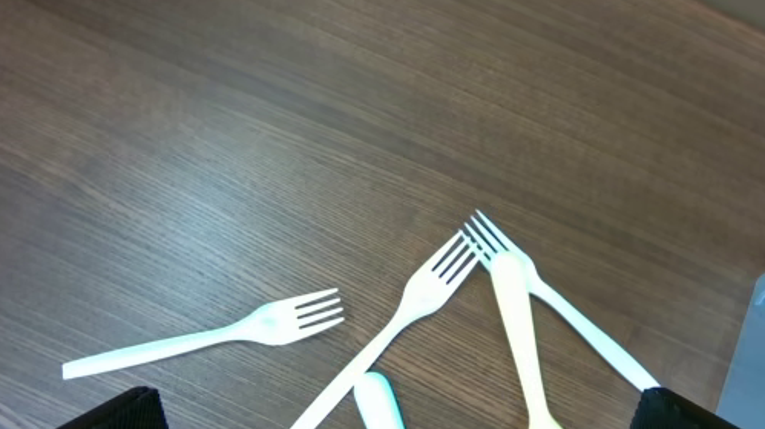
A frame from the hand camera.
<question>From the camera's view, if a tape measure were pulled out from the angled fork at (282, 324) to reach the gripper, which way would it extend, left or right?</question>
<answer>right</answer>
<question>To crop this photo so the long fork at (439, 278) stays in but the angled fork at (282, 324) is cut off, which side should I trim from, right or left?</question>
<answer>left</answer>
